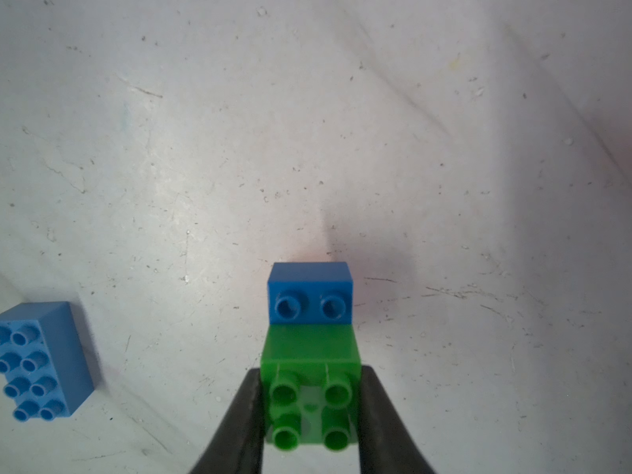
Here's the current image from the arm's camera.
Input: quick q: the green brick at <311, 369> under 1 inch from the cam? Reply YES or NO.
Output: NO
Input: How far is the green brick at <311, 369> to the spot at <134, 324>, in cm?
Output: about 14.2 centimetres
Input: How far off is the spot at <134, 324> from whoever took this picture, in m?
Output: about 0.166 metres
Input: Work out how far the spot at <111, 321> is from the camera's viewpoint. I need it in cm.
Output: about 16.6 centimetres
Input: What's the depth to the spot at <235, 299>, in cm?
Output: about 16.2 centimetres
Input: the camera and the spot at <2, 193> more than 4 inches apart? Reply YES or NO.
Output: YES
